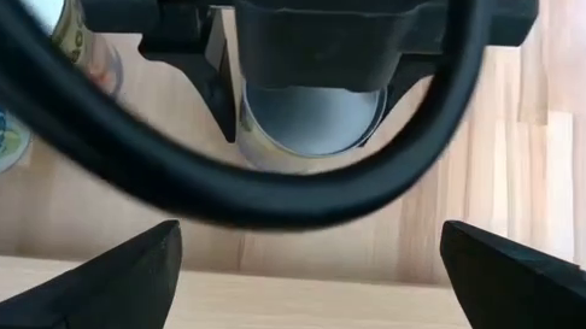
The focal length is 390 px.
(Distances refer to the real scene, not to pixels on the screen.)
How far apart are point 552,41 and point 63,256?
0.400 meters

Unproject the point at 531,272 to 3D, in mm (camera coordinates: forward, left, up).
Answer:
(75, -45, -21)

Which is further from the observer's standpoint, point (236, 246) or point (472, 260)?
point (236, 246)

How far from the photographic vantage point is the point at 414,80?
0.600ft

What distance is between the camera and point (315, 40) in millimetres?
97

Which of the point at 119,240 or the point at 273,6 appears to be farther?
the point at 119,240

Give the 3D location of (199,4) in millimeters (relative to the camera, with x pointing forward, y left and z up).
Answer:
(156, 38, 65)

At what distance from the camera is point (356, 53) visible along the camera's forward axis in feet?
0.335

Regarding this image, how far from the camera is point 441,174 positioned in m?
0.292

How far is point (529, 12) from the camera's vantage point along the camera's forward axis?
0.149 m

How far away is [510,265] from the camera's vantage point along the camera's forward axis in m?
0.080

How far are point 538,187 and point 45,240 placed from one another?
13.92 inches

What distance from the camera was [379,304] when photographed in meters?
0.227

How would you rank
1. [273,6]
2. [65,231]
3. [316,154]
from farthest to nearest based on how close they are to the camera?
[65,231] → [316,154] → [273,6]

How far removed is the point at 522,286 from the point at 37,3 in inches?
7.90

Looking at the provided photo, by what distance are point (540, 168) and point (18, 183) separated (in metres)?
0.374

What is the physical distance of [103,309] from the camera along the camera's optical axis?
0.216 feet

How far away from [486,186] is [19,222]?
12.75 inches

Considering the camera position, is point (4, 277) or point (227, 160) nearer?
point (4, 277)

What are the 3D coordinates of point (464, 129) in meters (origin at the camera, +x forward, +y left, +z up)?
(0.300, -0.131, 0.027)

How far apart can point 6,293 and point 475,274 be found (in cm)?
21.7

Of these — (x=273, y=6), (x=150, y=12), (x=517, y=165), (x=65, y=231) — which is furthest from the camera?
(x=517, y=165)

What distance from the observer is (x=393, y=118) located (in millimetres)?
289
